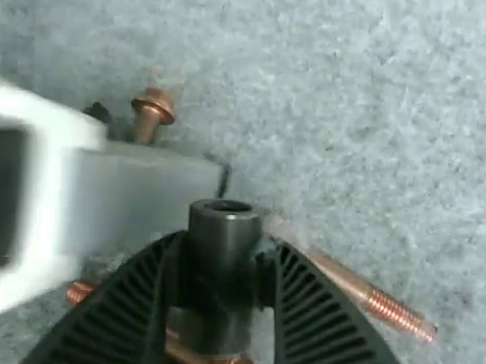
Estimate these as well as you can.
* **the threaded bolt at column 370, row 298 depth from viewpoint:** 17 centimeters.
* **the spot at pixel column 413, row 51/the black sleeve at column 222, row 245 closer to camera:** The black sleeve at column 222, row 245.
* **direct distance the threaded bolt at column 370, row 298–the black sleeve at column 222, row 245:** 7 centimeters.
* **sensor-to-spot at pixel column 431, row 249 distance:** 18 centimeters.
